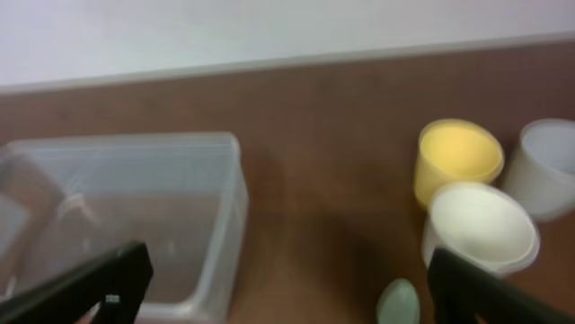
Going by the picture from the wrist, should the gripper shift up or shift down to point at the pale green spoon?
down
whats the distance to the white cup @ [482, 229] from the gripper fingers
I need it in m.
roughly 0.252 m
In image terms, is the pale green spoon left of the end effector? Yes or no?
no
Do we move right or left to line up with the yellow cup @ [458, 157]?
right
Would a 0.3 m advance of the TCP along its approach vector fall short of the pale green spoon? Yes or no?
no
How far back from the lens is the yellow cup @ [458, 157] in m?
roughly 0.312 m
